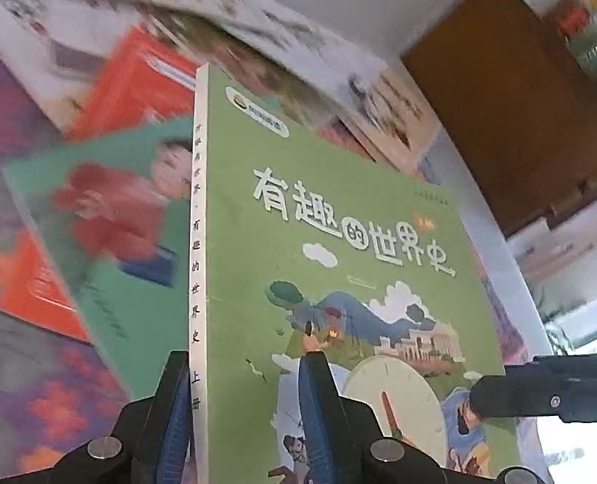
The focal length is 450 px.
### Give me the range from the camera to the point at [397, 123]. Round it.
About 20in.

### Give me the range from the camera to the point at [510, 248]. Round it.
About 26in.

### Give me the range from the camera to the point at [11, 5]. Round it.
About 10in.

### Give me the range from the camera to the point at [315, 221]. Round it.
About 7in.

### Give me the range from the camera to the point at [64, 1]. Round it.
About 11in.

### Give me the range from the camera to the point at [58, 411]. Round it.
About 6in.

